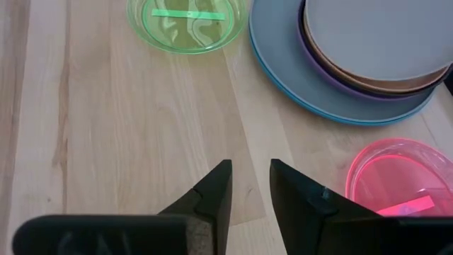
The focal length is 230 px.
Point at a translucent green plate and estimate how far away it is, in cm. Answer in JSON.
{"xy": [187, 27], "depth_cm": 30.6}
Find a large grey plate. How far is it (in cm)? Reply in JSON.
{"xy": [276, 42], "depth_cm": 30.0}
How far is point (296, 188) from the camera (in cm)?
7.4
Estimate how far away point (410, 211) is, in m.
0.248
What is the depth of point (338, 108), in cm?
26.9
